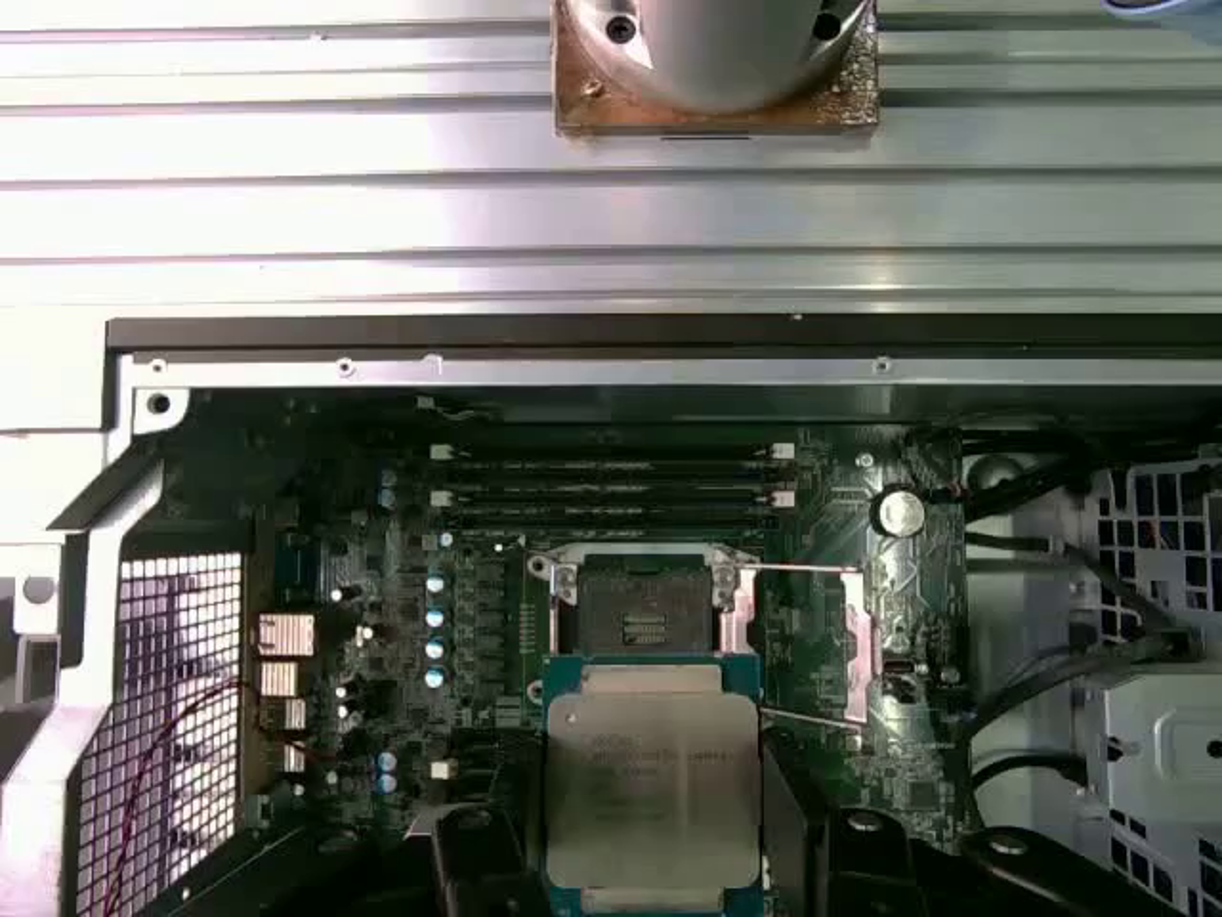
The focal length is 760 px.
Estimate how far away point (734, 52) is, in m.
0.326
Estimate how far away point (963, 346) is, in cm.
19.1
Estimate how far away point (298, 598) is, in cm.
33.6
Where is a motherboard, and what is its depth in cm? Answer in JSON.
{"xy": [468, 553], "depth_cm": 33.8}
